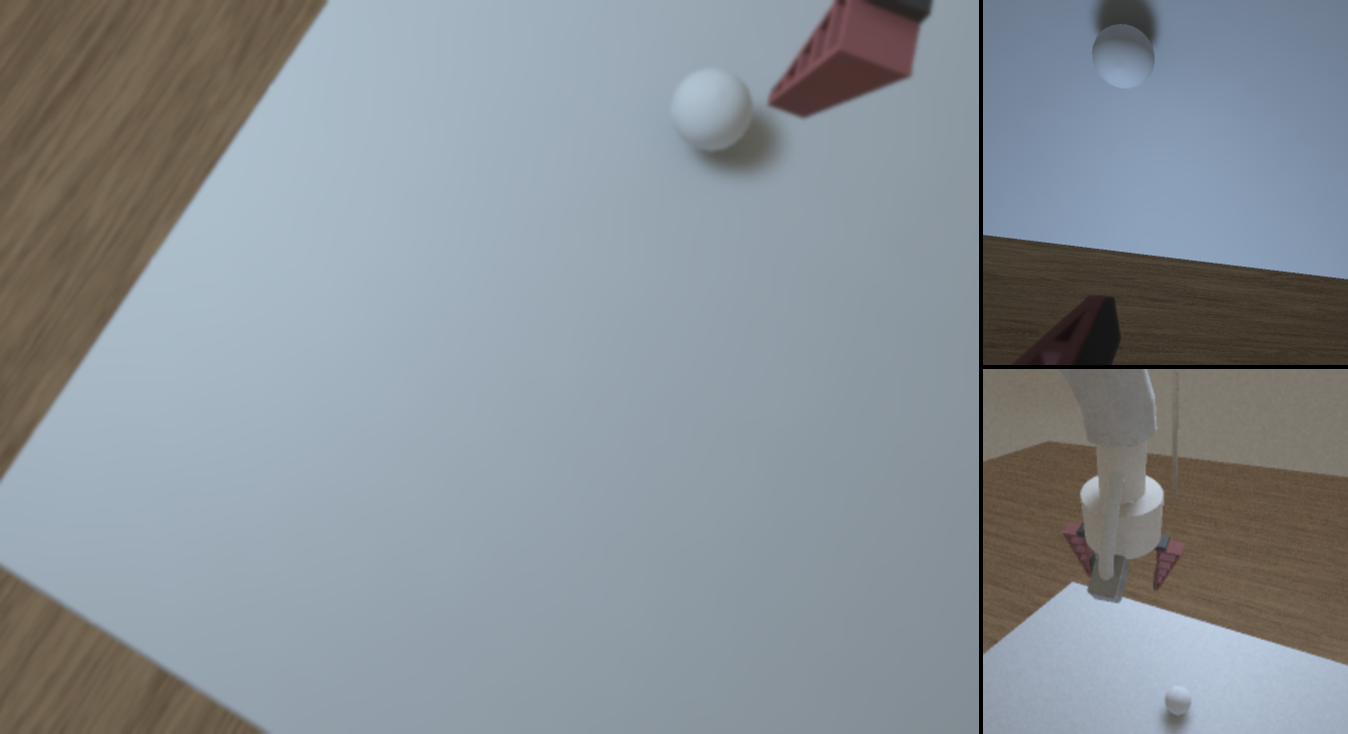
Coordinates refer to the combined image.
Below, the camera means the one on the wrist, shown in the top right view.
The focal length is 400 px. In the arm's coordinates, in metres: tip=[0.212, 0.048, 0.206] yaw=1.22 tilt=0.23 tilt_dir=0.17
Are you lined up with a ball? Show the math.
Ball: at (1123, 56)
Where the gripper would land: (1217, 22)
Offset right in the image: about -0.065 m
Offset up in the image: about -0.008 m
Image right, in the arm's axes = (cos(yaw), sin(yaw)) = (cos(1.22), sin(1.22)) = (0.344, 0.939)
Image up, in the arm's axes = (-sin(yaw), cos(yaw)) = (-0.939, 0.344)
Move = offset right * image right + offset up * image up = -0.065 * (0.344, 0.939) + (-0.008) * (-0.939, 0.344) = (-0.015, -0.064) m
Goal = tip + move = (0.212, 0.048) + (-0.015, -0.064) = (0.197, -0.016) m
Distance to move = sqrt((-0.015)^2 + (-0.064)^2) = 0.066 m
Lined up (within 0.02 m)? 0.066 >= 0.02, so no
